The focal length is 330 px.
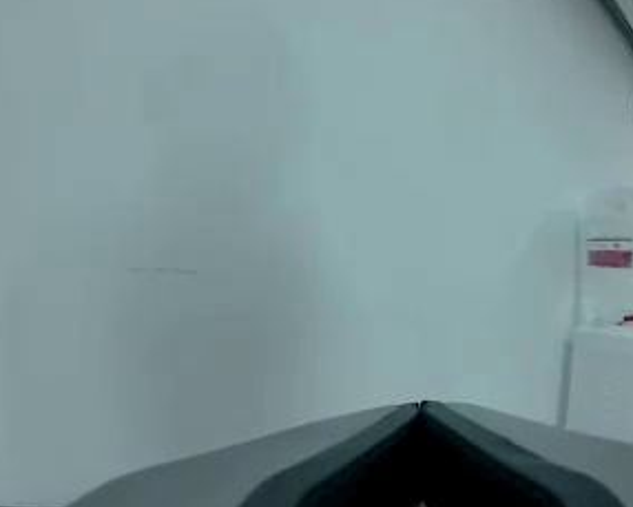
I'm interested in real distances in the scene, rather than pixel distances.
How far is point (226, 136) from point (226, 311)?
275 mm

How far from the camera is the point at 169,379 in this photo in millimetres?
511

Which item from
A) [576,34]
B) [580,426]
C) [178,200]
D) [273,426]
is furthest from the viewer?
[576,34]

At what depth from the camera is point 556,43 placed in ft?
3.174

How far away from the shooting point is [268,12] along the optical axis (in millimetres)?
554

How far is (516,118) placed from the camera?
0.836 meters

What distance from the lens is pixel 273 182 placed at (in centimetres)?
57.2

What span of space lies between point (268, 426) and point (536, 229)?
901mm

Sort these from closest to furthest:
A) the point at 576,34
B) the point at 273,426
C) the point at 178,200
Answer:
the point at 178,200 → the point at 273,426 → the point at 576,34

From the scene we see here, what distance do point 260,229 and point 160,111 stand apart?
23.9cm

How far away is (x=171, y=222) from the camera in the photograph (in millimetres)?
514

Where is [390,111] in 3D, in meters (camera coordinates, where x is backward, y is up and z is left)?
(-0.658, 0.300, -0.144)

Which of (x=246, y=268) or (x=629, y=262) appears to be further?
(x=629, y=262)

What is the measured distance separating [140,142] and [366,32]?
0.490 meters

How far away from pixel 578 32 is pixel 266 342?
183.6 centimetres

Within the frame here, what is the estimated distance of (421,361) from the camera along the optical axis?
2.280 ft

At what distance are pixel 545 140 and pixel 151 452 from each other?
4.278 ft

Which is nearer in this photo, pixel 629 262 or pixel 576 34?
pixel 629 262

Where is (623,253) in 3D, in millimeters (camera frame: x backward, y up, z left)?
(-780, -13, -974)

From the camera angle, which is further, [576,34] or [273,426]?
[576,34]

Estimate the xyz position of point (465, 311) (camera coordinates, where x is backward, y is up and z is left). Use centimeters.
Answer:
(-74.9, -14.6, -35.4)

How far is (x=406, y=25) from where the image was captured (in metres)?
0.671

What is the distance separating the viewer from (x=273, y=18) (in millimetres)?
558
